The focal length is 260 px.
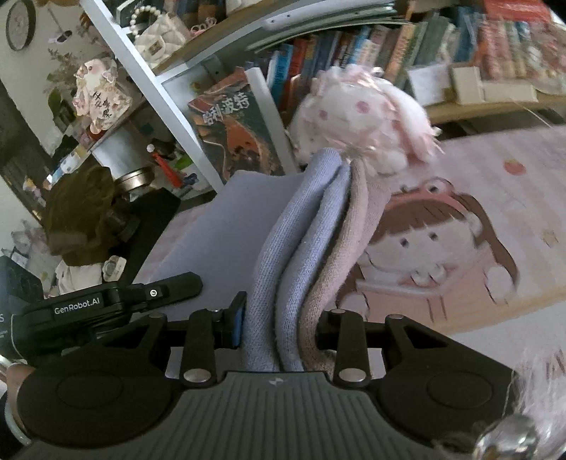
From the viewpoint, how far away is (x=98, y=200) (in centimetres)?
59.0

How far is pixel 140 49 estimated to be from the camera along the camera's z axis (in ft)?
1.248

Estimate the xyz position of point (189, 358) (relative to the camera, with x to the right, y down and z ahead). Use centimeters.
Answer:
(-2.2, 3.3, 6.2)

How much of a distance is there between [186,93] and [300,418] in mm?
643

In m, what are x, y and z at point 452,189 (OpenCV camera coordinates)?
(0.243, -0.063, 0.295)

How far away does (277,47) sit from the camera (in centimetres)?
41.4

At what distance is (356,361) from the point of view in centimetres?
6.1

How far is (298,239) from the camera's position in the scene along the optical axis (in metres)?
0.115

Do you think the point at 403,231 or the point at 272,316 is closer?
the point at 272,316

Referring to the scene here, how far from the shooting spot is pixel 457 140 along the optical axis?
1.147 ft

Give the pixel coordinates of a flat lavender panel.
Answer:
[226, 226]

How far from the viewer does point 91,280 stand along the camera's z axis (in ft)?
1.803

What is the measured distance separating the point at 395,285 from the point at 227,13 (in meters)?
0.485

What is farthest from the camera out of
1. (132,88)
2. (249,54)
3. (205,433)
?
(249,54)

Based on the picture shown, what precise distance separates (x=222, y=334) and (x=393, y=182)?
0.356 metres

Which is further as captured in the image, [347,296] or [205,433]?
[347,296]

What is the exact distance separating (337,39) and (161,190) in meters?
0.583

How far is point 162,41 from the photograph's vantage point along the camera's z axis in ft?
1.204
